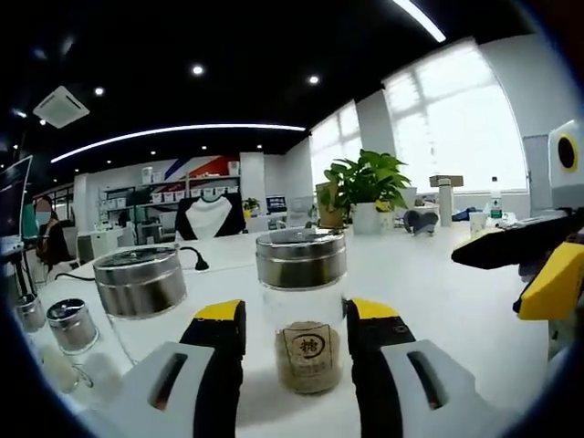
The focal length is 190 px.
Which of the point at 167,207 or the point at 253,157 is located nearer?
the point at 167,207

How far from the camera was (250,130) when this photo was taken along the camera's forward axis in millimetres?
4494

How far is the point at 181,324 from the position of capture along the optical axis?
0.190 meters

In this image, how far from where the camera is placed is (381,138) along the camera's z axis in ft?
7.885

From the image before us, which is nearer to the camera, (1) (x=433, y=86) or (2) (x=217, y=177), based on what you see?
(1) (x=433, y=86)

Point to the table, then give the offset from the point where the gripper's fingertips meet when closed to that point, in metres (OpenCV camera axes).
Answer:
(439, 300), offset (0.196, 0.063, 0.068)

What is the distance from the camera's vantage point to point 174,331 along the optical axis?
171 millimetres

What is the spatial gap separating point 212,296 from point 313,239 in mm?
273

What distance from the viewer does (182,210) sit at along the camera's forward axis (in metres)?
1.081

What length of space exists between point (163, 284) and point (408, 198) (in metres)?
1.402

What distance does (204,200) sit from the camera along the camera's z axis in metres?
1.135

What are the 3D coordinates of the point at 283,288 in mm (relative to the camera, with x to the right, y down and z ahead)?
(-7, 35, 91)

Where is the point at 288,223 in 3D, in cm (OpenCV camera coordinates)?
(-11.4, 6.2, 231.4)

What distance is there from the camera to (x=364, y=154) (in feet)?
2.583

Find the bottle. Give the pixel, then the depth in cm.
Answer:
(302, 311), 9.1 cm

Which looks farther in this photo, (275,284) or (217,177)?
(217,177)

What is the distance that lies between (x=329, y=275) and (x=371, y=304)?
3.2 cm

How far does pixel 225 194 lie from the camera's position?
1149 mm

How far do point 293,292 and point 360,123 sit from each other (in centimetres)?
322.9
